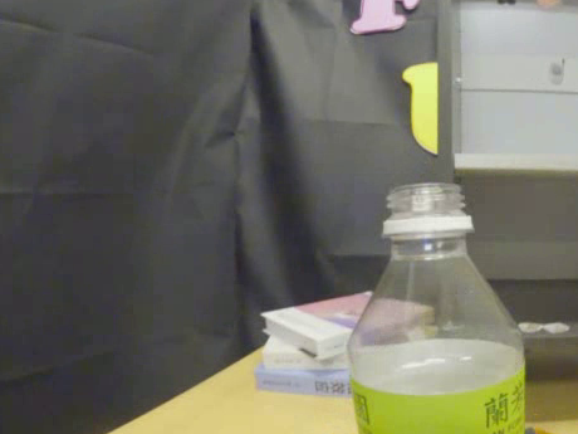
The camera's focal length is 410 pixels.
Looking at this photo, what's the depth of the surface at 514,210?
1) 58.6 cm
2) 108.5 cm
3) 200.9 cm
1)

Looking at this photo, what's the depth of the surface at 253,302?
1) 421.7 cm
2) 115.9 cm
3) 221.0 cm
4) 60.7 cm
2)

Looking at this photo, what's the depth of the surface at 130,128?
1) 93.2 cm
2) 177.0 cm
1)

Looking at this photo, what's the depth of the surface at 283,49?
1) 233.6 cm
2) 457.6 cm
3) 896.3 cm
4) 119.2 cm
4)

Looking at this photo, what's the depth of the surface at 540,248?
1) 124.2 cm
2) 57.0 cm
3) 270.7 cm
2)

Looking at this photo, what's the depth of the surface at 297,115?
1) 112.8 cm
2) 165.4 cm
1)

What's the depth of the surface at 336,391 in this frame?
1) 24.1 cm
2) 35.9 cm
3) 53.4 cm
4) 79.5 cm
3)

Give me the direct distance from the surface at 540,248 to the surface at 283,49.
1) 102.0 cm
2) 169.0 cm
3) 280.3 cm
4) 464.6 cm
1)

